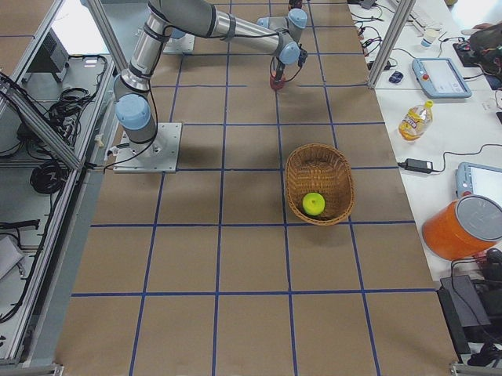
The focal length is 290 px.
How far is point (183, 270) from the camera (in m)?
0.982
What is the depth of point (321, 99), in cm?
136.9
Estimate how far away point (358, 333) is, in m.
0.884
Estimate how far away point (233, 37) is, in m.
0.910
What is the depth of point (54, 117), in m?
2.116
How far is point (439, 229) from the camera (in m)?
1.005
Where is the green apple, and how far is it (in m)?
(314, 204), 1.008 m
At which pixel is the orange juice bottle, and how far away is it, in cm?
(417, 117), 126.6 cm
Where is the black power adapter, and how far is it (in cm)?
(419, 165), 125.4 cm
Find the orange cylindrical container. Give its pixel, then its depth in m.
(464, 226), 0.918 m
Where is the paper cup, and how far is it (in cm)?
(431, 34), 162.8 cm
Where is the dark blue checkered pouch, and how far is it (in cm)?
(396, 77), 151.7 cm
